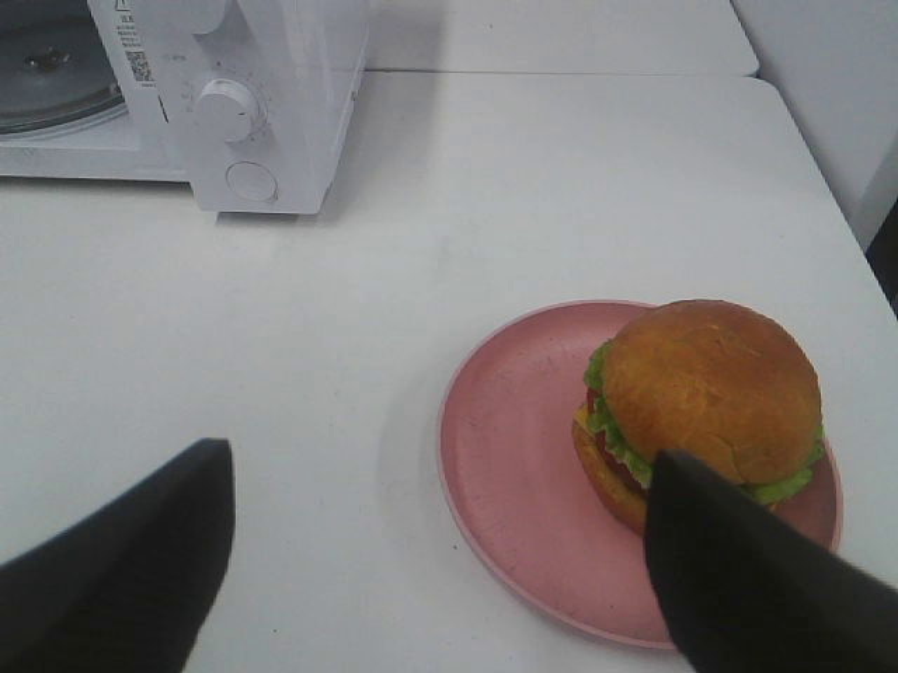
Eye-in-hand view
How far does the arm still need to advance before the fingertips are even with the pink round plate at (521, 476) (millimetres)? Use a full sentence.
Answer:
Ignoring sideways offset, the pink round plate at (521, 476) is ahead of the fingertips along the gripper's pointing direction by 221 millimetres.
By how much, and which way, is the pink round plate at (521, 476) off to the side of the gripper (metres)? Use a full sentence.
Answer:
With respect to the gripper tips, the lateral displacement of the pink round plate at (521, 476) is 0.038 metres to the right.
